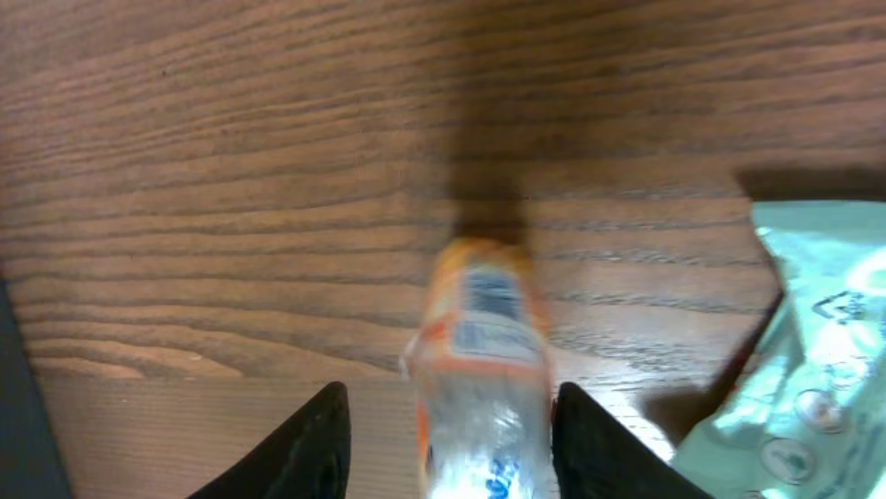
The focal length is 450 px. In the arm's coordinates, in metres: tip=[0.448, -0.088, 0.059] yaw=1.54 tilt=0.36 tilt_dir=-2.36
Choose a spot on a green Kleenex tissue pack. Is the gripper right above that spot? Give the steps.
Green Kleenex tissue pack: at (789, 442)
Spot straight below the gripper: (441, 409)
Error right in the image ≈ 0.083 m
Error up in the image ≈ -0.018 m
Image right, in the arm's axes = (cos(yaw), sin(yaw)) = (cos(1.54), sin(1.54)) = (0.031, 1.000)
Image up, in the arm's axes = (-sin(yaw), cos(yaw)) = (-1.000, 0.031)
Move = error right × image right + error up × image up = 0.083 × (0.031, 1.000) + (-0.018) × (-1.000, 0.031) = (0.021, 0.082) m
Goal = tip + move = (0.448, -0.088) + (0.021, 0.082) = (0.469, -0.006) m
Length of the move = √(0.021² + 0.082²) = 0.085 m
Lined up (within 0.02 m)? 0.085 ≥ 0.02, so no
